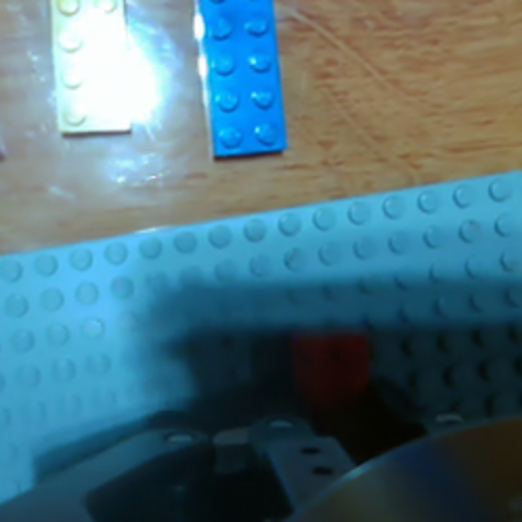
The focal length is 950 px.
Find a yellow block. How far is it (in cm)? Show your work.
Pixel: (87, 9)
Opposite edges: (53, 60), (126, 57)
Apparent span = √((126 − 53)² + (60 − 57)²) = 73 px
True span ≈ 1.6 cm
Distance from the camera = focal length × true span ÷ apparent span = 950 × 1.6 ÷ 73 = 20.8 cm
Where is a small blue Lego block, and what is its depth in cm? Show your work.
Pixel: (235, 13)
Opposite edges: (202, 48), (275, 41)
Apparent span = √((275 − 202)² + (48 − 41)²) = 73 px
True span ≈ 1.6 cm
Distance from the camera = focal length × true span ÷ apparent span = 950 × 1.6 ÷ 73 = 20.8 cm
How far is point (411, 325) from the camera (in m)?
0.216
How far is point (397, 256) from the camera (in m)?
0.216
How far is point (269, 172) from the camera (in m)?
0.217
